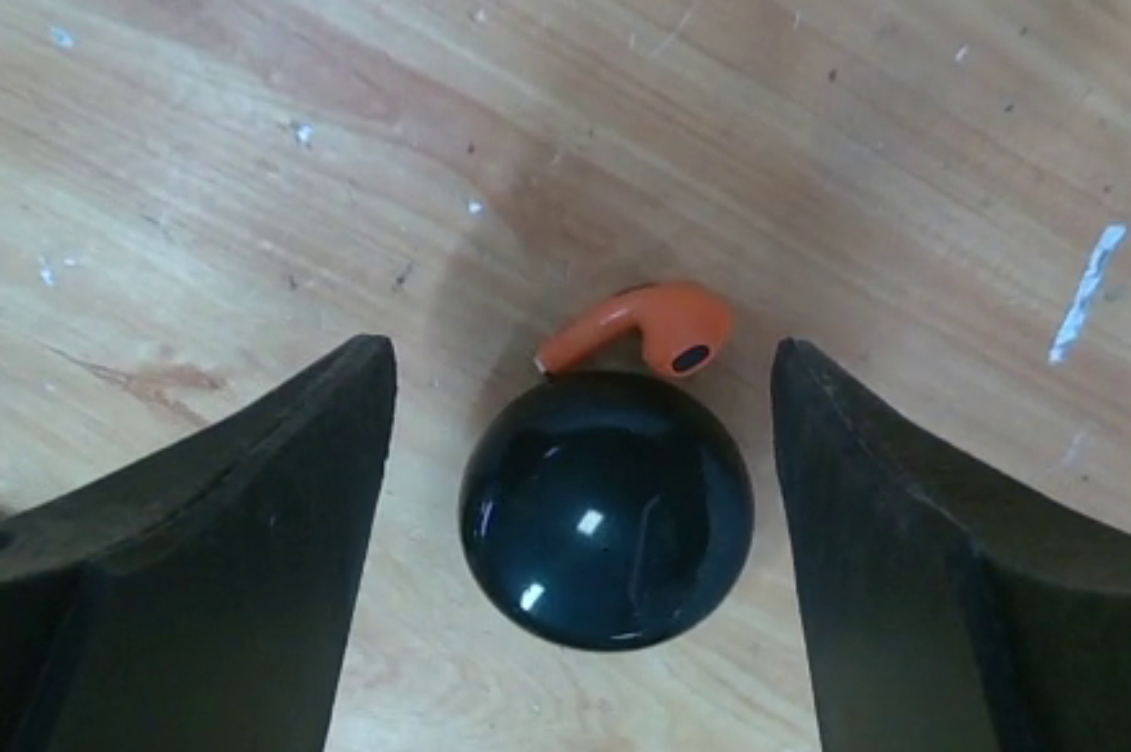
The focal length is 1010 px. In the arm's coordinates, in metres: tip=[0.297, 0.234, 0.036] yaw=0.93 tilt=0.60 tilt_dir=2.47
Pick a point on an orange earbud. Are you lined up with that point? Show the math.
Orange earbud: at (678, 318)
Where the gripper would land if it went straight down: (582, 325)
Offset right in the picture ≈ 0.015 m
Offset up in the picture ≈ 0.003 m
Picture right, in the arm's axes = (cos(yaw), sin(yaw)) = (cos(0.93), sin(0.93)) = (0.598, 0.802)
Picture up, in the arm's axes = (-sin(yaw), cos(yaw)) = (-0.802, 0.598)
Move = offset right × picture right + offset up × picture up = 0.015 × (0.598, 0.802) + 0.003 × (-0.802, 0.598) = (0.007, 0.014) m
Target = tip + move = (0.297, 0.234) + (0.007, 0.014) = (0.304, 0.248) m
Length of the move = √(0.007² + 0.014²) = 0.016 m
Lined up (within 0.02 m)? 0.016 < 0.02, so yes
